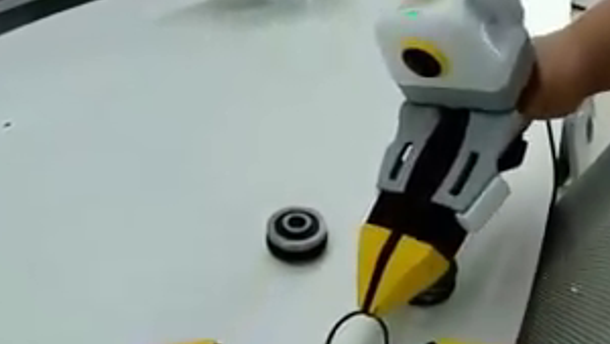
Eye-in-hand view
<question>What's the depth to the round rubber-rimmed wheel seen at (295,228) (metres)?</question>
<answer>Looks like 0.288m.</answer>
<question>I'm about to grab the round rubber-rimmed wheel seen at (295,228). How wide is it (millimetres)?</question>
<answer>About 40mm, judging by the image.</answer>
